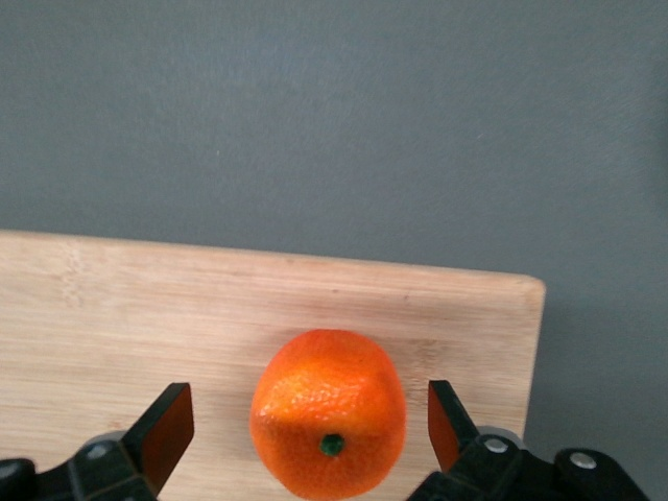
1. Where along the depth axis is the spot at x=610, y=477, counting from the camera in centimetres?
9.1 cm.
2. The spot at x=254, y=375 vs the spot at x=276, y=423: how much deeper into the scene is the first in centimetres?
5.5 cm.
3. In this picture, how far from the camera is the orange at x=329, y=412 in centimetres?
15.1 cm.
4. the spot at x=527, y=145 or the spot at x=359, y=444 nearer to camera
The spot at x=359, y=444.
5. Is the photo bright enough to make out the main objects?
Yes, the lighting is good enough to see the main objects clearly.
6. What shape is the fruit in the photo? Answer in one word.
Round
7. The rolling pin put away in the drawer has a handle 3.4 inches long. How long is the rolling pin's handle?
3.4 inches
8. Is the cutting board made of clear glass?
No, the board looks like it's made of light-coloured wood.
